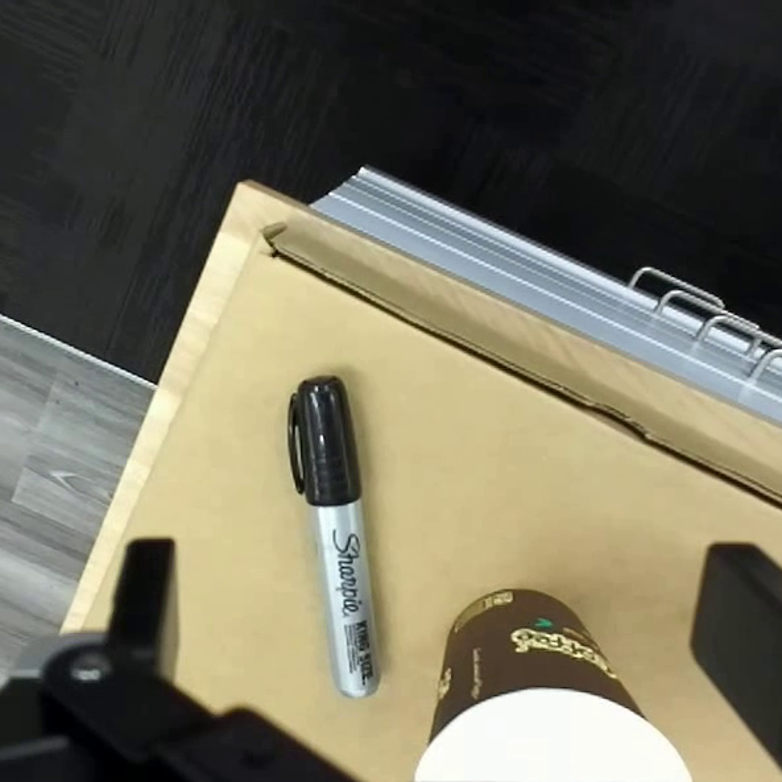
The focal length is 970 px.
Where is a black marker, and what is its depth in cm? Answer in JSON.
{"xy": [321, 417], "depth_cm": 37.8}
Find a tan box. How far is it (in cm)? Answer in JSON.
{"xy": [549, 485], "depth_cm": 39.3}
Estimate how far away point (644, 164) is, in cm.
123.6
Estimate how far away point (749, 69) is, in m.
1.184
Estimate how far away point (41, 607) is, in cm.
157.5
